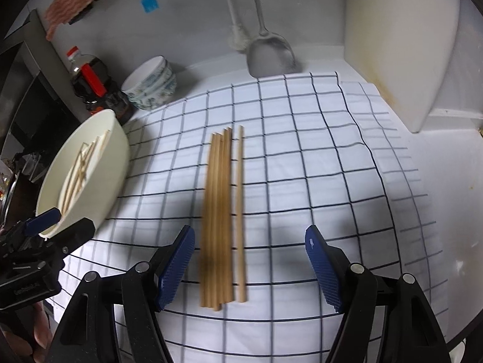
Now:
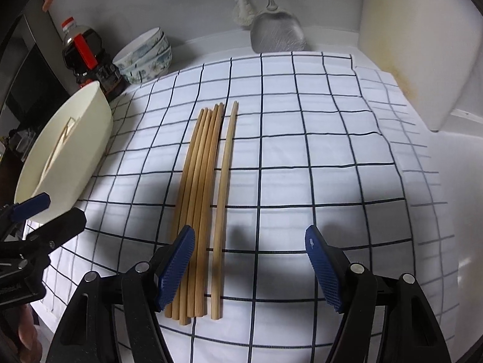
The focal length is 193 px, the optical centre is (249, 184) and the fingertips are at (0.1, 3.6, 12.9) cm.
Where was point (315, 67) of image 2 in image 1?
[306, 87]
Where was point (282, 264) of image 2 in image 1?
[291, 254]
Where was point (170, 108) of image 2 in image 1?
[183, 134]
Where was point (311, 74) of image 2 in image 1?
[303, 94]
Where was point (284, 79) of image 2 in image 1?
[280, 102]
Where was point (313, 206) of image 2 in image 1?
[311, 208]
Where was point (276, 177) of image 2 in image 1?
[280, 188]
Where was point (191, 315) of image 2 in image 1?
[222, 302]
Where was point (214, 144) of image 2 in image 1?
[228, 164]
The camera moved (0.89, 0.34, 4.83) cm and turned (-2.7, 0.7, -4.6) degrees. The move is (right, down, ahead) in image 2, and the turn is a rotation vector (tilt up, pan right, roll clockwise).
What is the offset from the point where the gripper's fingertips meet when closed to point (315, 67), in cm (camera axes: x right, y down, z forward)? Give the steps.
Match in image 1: (306, 87)
Lens distortion: too large to triangulate
Depth ≈ 23.5 cm
Right of the camera ≈ 9.7 cm
Down from the camera ≈ -17.2 cm
From the fingertips = (right, down, depth) − fingertips = (9.7, -17.2, 23.5) − (0.1, 3.6, 12.9) = (9.6, -20.8, 10.6) cm
Would the fingertips close on that exact spot? no
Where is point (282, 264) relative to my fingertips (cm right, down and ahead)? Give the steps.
Match in image 1: (291, 254)
Lens distortion: small
Without the rotation = (291, 254) rotated by (2.7, -0.7, 4.6) degrees = (283, 247)
Parallax in y = 247 − 264 = -17 px
Pixels from centre = 247 − 184 = 63 px
Depth = (focal length × move down − pixels from centre × move ahead) ÷ parallax = (193 × 0.34 − 63 × 4.83) ÷ (-17) = (65.62 − 304.29) ÷ (-17) = -238.67 ÷ (-17) = 14.0 cm
Right of the camera ≈ 2.5 cm
Down from the camera ≈ 6.3 cm
From the fingertips = (right, down, depth) − fingertips = (2.5, 6.3, 14.0) − (0.1, 3.6, 12.9) = (2.4, 2.7, 1.1) cm
Would the fingertips close on that exact spot? no
